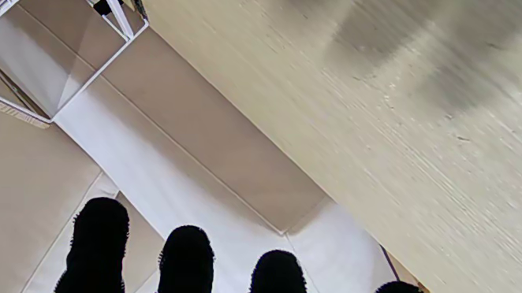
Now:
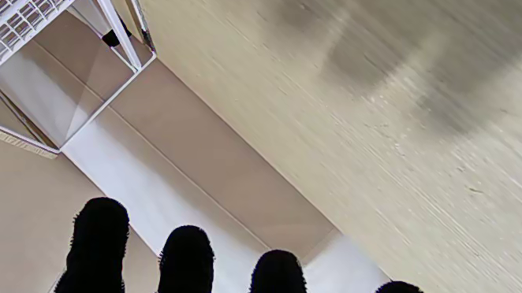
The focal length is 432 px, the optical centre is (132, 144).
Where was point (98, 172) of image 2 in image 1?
[91, 143]
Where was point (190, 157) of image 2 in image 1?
[183, 127]
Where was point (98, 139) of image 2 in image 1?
[90, 109]
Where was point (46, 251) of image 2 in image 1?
[40, 220]
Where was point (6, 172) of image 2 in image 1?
[0, 143]
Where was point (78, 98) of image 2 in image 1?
[69, 68]
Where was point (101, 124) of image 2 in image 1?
[93, 93]
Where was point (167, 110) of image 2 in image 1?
[160, 79]
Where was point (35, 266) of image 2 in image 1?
[28, 235]
